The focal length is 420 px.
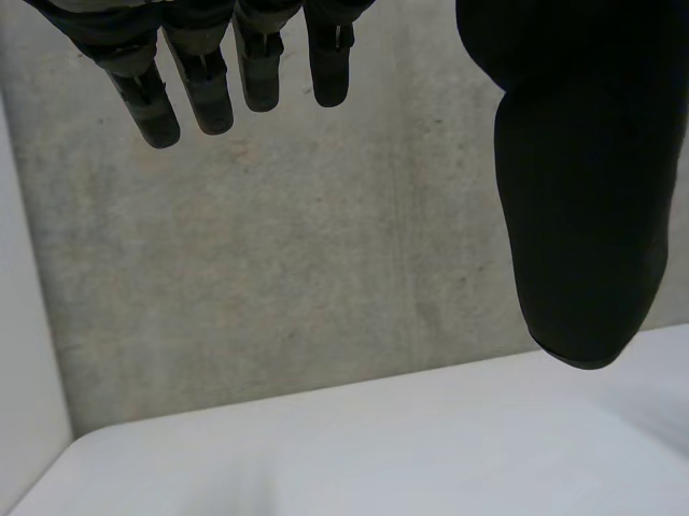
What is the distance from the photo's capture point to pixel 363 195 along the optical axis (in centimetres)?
69.4

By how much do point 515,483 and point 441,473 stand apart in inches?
3.11

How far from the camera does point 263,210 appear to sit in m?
0.671

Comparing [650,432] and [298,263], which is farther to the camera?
[298,263]

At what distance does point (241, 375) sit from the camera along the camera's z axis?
2.289 feet

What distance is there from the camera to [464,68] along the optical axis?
69.5cm

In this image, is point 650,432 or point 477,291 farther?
point 477,291

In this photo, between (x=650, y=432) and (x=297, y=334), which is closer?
(x=650, y=432)

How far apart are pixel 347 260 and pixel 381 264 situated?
0.195 ft

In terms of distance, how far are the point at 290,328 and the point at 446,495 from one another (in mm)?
351

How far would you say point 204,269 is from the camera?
26.28 inches

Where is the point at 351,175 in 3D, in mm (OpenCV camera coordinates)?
(10, -139, 687)

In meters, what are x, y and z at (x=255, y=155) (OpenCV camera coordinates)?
(-0.140, -0.166, 0.658)

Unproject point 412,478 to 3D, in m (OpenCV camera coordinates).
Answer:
(0.077, 0.248, 0.479)

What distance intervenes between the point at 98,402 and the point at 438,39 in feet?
2.624

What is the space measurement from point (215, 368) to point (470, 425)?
403 mm

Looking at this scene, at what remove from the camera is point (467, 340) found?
75.7cm

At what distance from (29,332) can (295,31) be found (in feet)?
1.927

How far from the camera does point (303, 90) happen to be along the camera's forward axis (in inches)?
25.86

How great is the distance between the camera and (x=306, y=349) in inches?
27.97

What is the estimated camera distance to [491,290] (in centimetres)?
75.2
